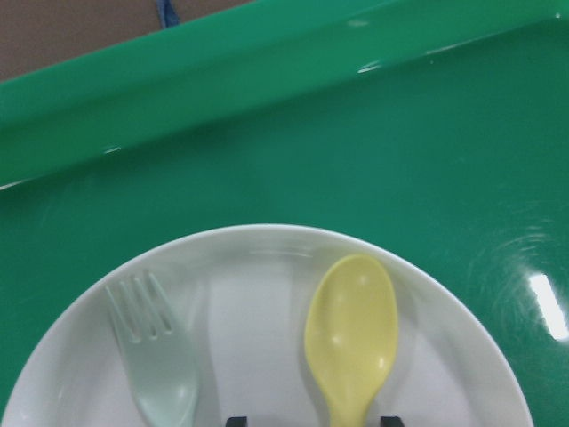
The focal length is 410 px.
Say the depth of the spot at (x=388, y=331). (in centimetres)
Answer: 15.0 centimeters
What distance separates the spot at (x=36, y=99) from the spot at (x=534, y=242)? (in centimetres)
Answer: 18.6 centimeters
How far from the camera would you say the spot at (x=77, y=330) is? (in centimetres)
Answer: 14.6 centimeters
